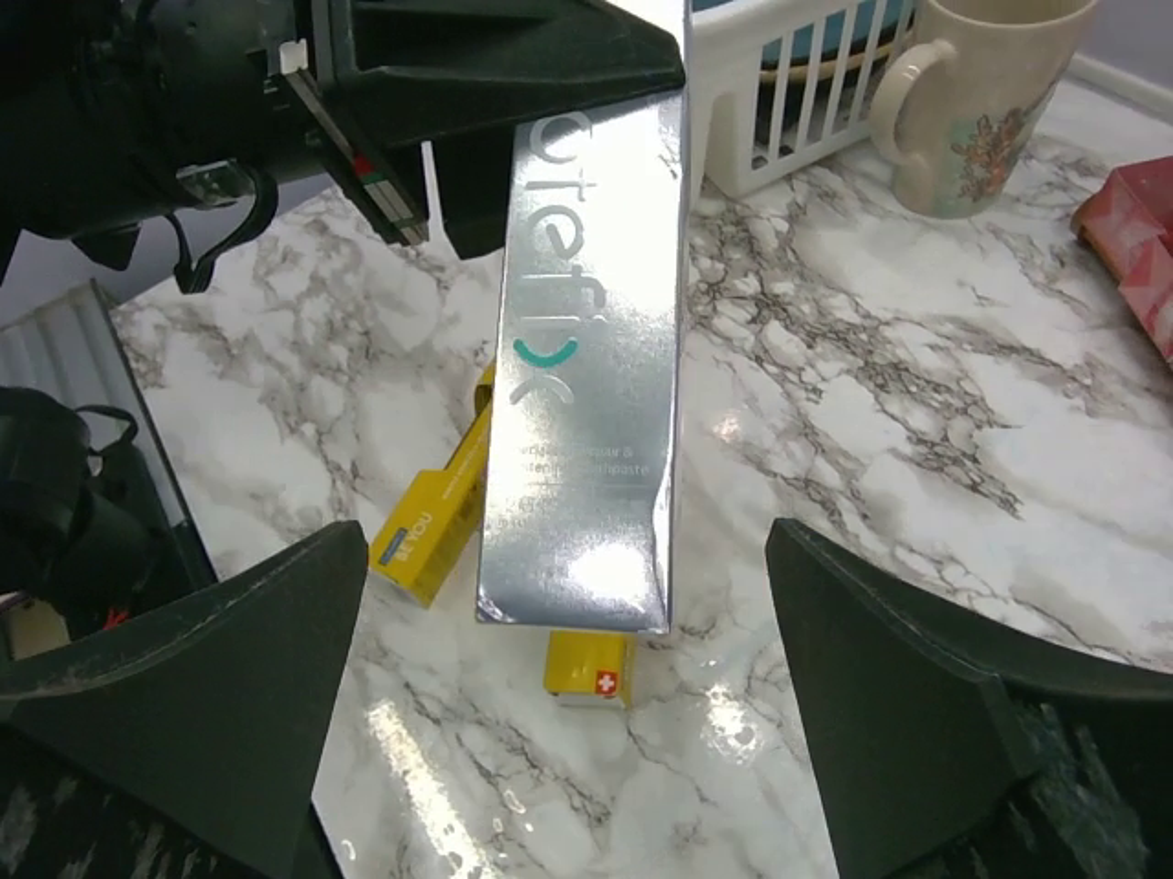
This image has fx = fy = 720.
Prompt: From this photo, how wide is the silver carton at (x=576, y=544)?
Response: Roughly 41 millimetres

Prompt: What depth does the camera see the silver carton at (x=576, y=544) at?
Response: Roughly 152 millimetres

Prompt: What is the true length of the silver carton at (x=576, y=544), not its size in pixels?
Response: Roughly 124 millimetres

